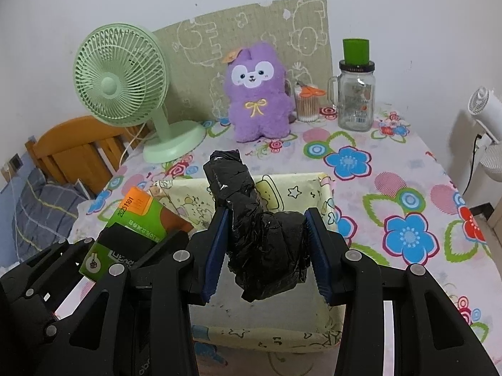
real distance the black plastic bag roll near (267, 249) to the green desk fan near (120, 67) = 37.6 cm
the black plastic bag roll vs the purple plush closest = The black plastic bag roll
the purple plush width across = 12.0 cm
